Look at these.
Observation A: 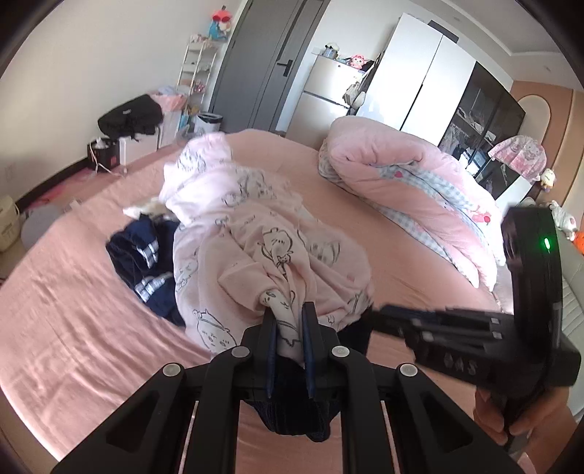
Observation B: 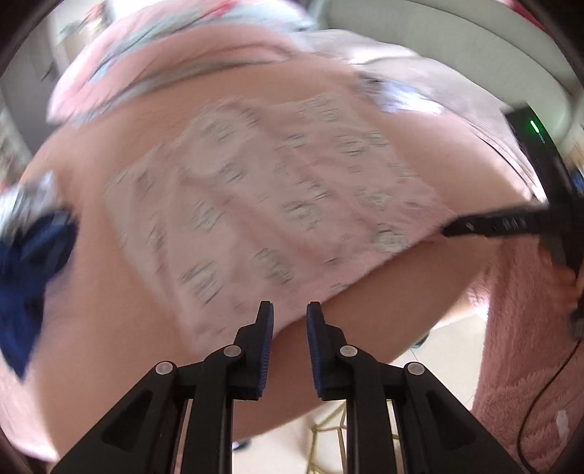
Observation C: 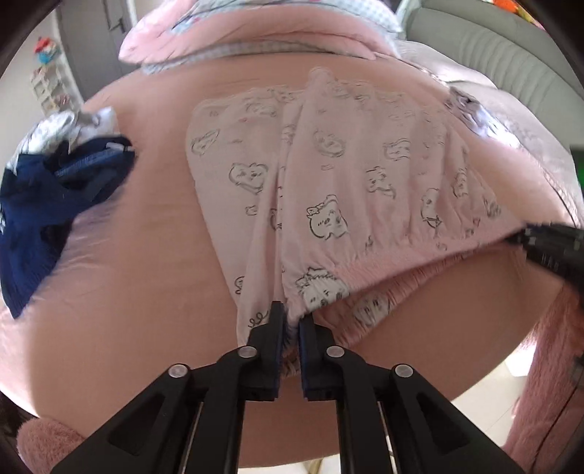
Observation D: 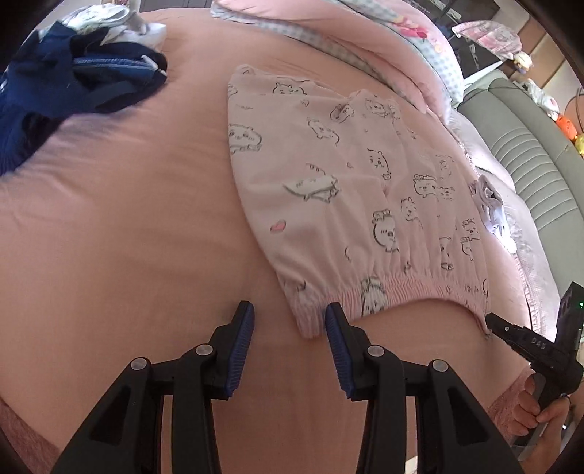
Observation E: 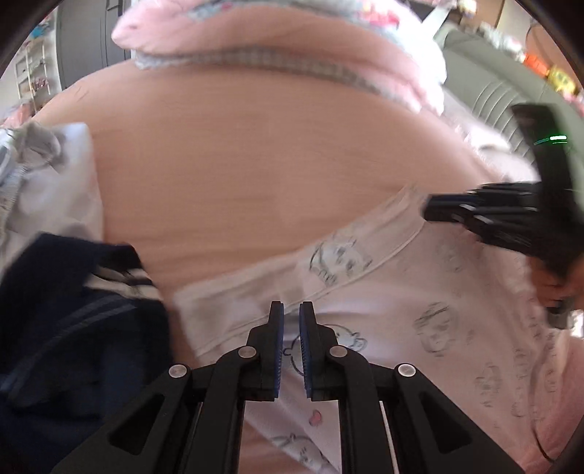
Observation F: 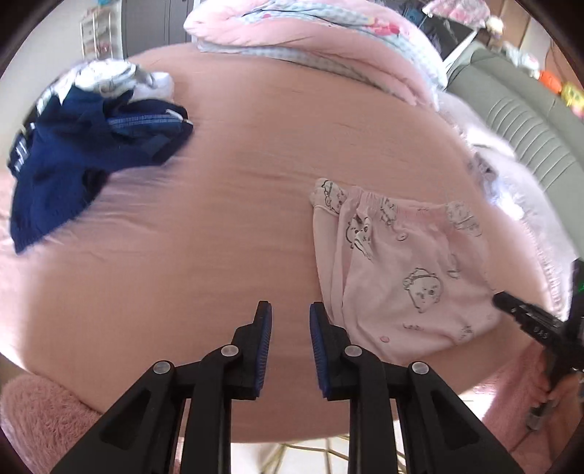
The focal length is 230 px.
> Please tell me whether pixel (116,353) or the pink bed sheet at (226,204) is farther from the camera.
The pink bed sheet at (226,204).
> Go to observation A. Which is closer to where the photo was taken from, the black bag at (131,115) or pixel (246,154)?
Pixel (246,154).
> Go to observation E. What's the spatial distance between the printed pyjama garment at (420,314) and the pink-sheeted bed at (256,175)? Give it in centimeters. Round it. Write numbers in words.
Fifteen centimetres.
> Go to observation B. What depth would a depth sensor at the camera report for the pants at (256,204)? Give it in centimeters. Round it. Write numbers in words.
Eighteen centimetres.
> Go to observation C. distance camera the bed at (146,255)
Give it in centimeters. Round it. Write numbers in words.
Fifteen centimetres.
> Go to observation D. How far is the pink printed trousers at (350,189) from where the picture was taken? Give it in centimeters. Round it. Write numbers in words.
Sixteen centimetres.
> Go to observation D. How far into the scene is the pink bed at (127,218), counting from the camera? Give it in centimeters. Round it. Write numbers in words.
Ten centimetres.
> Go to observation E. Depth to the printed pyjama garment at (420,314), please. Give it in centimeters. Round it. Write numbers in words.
Thirteen centimetres.
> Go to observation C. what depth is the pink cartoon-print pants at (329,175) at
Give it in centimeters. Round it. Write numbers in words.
Sixteen centimetres.
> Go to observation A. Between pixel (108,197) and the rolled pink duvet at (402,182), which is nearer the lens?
Pixel (108,197).
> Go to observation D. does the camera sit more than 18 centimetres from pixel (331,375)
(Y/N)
N.
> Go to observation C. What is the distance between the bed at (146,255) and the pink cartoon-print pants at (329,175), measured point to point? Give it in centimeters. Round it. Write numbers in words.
Sixteen centimetres.
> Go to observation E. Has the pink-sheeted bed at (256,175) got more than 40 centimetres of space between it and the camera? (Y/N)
N.
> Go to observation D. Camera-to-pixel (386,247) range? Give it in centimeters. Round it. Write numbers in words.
Fifteen centimetres.
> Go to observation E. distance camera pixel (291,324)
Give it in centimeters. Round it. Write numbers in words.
Eleven centimetres.
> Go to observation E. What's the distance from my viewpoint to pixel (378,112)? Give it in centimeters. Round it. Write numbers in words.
Twenty-six centimetres.
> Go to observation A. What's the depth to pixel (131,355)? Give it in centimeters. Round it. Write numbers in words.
Twenty centimetres.
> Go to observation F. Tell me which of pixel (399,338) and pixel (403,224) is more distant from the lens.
Pixel (403,224).
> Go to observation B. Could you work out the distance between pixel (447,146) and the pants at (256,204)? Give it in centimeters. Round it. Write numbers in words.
Thirty-four centimetres.
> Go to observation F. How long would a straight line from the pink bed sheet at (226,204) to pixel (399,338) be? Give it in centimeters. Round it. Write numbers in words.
Twenty centimetres.
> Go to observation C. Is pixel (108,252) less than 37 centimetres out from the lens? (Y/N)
Y.
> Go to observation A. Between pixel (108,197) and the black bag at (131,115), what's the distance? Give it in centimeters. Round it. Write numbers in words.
One hundred twenty-one centimetres.
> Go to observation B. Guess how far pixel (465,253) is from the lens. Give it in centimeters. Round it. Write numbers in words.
Nineteen centimetres.
